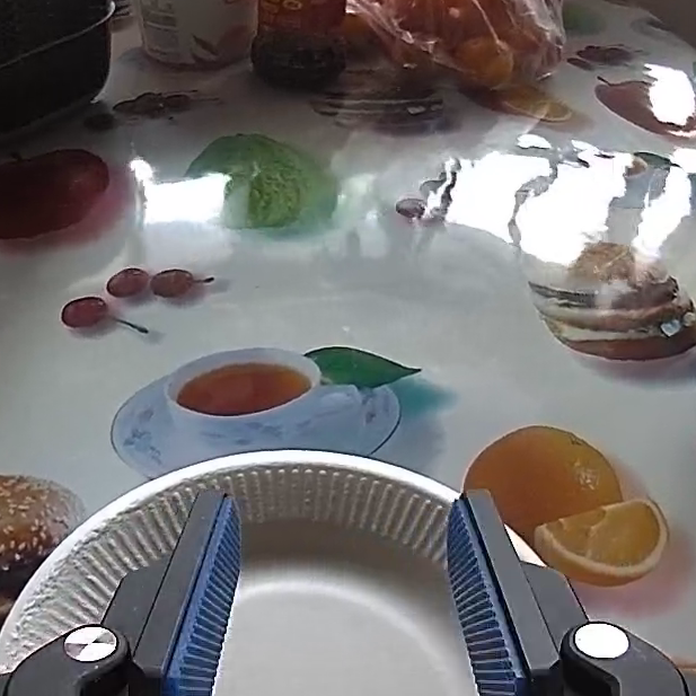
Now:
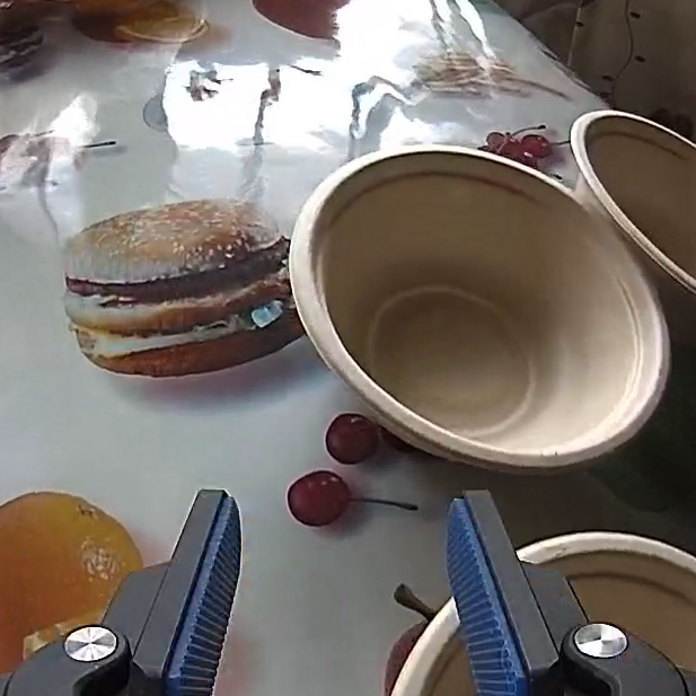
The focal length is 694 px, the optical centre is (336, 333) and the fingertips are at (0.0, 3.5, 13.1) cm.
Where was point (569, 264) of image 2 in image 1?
out of view
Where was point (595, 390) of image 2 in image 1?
out of view
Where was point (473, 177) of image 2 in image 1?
out of view
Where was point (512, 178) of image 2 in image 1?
out of view
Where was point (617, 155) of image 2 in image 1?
out of view
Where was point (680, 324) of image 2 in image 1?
out of view
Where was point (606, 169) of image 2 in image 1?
out of view
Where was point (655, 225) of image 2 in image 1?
out of view
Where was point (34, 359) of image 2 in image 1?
[513, 335]
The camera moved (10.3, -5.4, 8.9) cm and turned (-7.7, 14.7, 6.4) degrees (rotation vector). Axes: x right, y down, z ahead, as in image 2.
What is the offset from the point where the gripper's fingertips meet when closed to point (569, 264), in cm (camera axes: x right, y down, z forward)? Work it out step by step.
Same point in image 1: out of view, so can't triangulate
Depth by eye ≈ 25.6 cm
Right of the camera ≈ 8.9 cm
Down from the camera ≈ -2.6 cm
From the fingertips = (right, down, depth) − fingertips = (8.9, -2.6, 25.6) − (0.0, 3.5, 13.1) = (8.9, -6.1, 12.5) cm
Between the fingers? no
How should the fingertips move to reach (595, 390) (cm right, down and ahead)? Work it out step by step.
Same point in image 1: out of view, so can't triangulate
Depth by eye ≈ 23.0 cm
Right of the camera ≈ 9.0 cm
Down from the camera ≈ 2.0 cm
From the fingertips = (right, down, depth) − fingertips = (9.0, 2.0, 23.0) − (0.0, 3.5, 13.1) = (9.0, -1.5, 9.9) cm
Between the fingers? no
